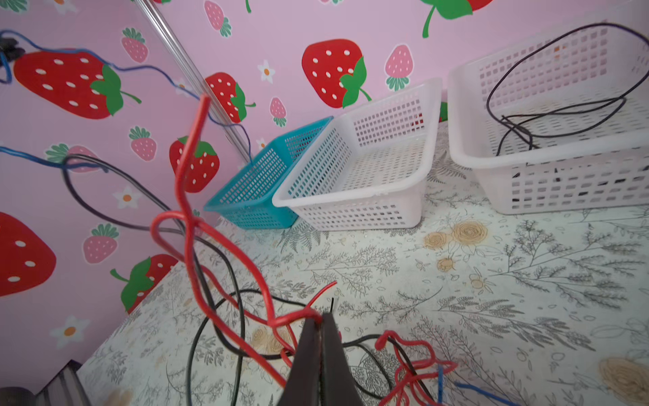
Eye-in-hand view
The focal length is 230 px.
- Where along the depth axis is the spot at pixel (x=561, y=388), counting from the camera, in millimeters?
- ~167 millimeters
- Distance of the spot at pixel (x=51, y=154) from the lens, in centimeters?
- ~53.6 centimeters
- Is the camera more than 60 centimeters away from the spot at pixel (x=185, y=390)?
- nope
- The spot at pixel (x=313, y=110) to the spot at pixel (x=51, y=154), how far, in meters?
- ~0.661 meters
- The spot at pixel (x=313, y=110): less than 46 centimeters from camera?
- nope
